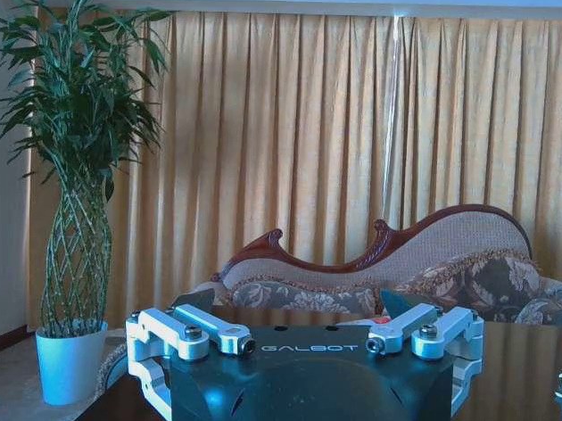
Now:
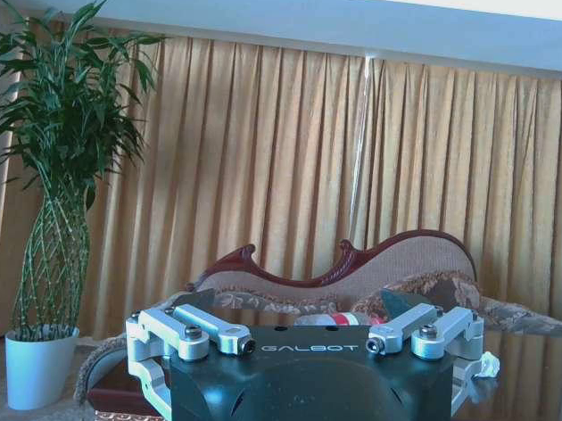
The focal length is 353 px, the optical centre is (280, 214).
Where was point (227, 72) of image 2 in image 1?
[242, 46]
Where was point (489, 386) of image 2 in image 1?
out of view
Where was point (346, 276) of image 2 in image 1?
[382, 260]
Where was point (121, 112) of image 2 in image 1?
[133, 97]
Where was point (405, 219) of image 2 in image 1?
[445, 194]
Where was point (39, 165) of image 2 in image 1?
[54, 157]
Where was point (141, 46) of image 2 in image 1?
[151, 24]
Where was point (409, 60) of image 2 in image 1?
[444, 15]
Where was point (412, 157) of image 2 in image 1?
[451, 125]
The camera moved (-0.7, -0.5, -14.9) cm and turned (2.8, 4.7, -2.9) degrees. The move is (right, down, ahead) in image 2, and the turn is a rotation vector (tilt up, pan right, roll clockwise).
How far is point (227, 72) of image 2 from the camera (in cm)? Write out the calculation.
Match in image 1: (242, 46)
Lens distortion: small
Without the rotation = (242, 46) rotated by (-2.8, -4.7, 2.9) degrees = (222, 63)
Disparity in y = 63 − 72 = -9 px, too small to triangulate
Estimated depth ≈ 258.7 cm
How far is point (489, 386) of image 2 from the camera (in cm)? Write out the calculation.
Match in image 1: out of view, so can't triangulate
Estimated depth ≈ 54.2 cm
